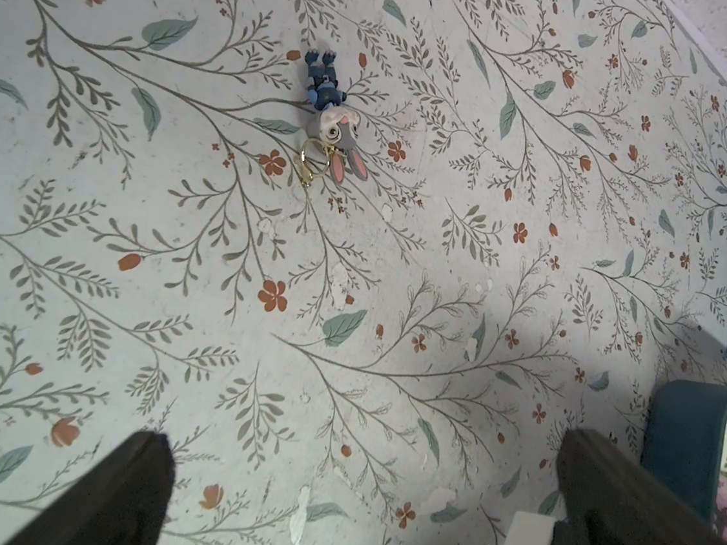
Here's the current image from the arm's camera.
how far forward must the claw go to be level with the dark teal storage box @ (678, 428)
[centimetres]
19.5 cm
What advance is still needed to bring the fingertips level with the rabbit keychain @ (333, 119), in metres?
0.198 m
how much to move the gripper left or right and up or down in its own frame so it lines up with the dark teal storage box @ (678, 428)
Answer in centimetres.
right 26.7 cm, then down 24.6 cm
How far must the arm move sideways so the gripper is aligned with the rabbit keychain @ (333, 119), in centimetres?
left 2.7 cm
